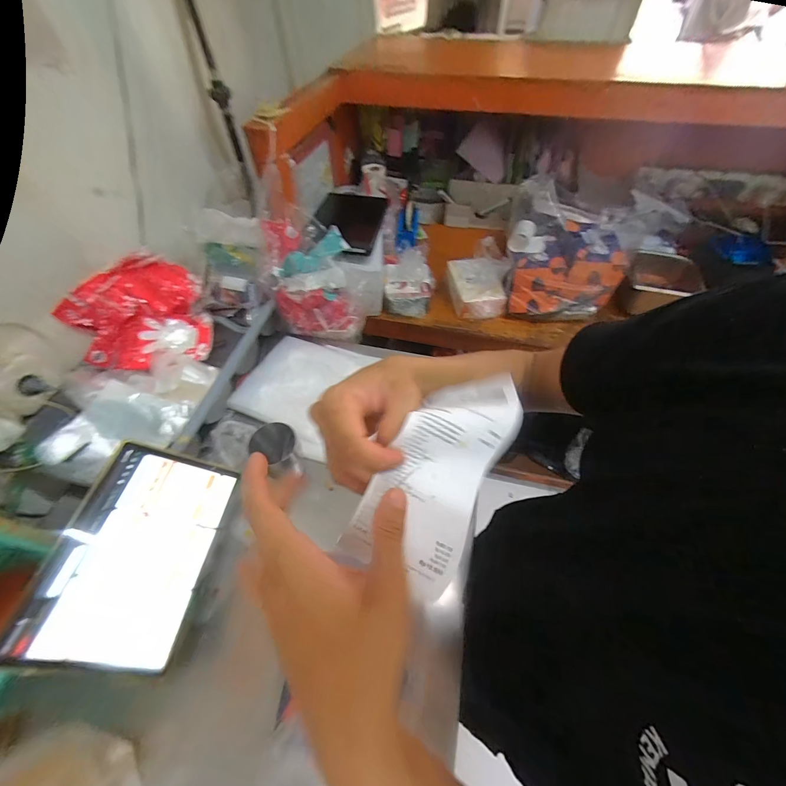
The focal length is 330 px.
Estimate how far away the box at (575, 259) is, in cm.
83.6
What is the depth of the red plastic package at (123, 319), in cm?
67.3
